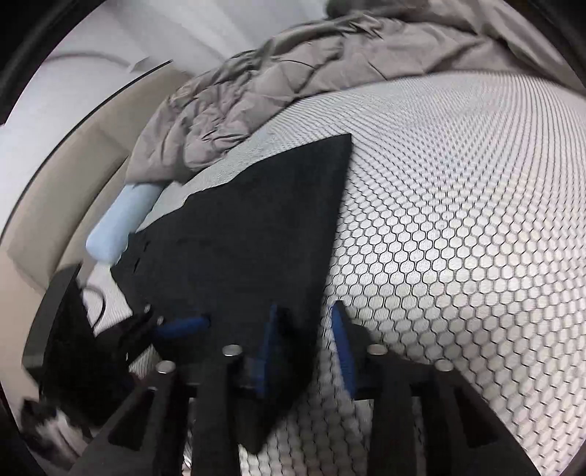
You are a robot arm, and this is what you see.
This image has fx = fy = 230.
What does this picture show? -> It shows a black piece of fabric draped over the edge of a patterned, bed-like surface, with a gripper close to it.
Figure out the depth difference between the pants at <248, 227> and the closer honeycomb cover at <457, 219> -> 99 mm
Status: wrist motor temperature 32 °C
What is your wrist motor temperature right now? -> My wrist motor temperature is 32 °C.
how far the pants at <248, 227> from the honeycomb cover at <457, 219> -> 204 mm
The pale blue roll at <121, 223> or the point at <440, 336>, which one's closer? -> the point at <440, 336>
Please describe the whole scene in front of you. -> A piece of black fabric, which looks like a garment, lies along the edge of a bed-like surface with a white and grey patterned cover. A crumpled grey cloth is bunched up at the back, and a small light blue roll sits near the left edge. Dark gripper parts show at the bottom of the view.
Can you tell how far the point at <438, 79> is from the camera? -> 289 mm
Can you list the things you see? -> I see a black piece of fabric, a patterned white and grey cover, a crumpled grey cloth, a light blue roll and dark gripper parts.
